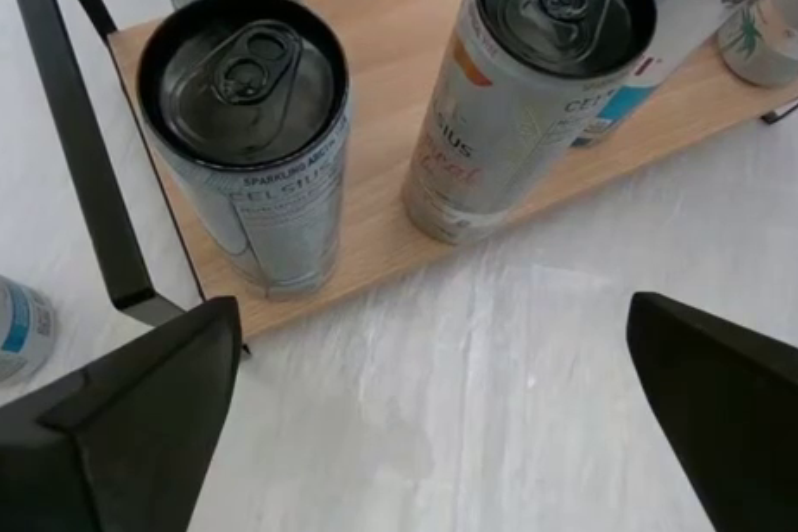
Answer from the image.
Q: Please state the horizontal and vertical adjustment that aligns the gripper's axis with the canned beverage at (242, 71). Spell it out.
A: Five centimetres left, four centimetres up.
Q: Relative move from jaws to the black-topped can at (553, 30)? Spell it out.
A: Four centimetres right, six centimetres up, eight centimetres forward.
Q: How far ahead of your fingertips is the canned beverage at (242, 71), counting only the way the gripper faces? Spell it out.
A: Six centimetres.
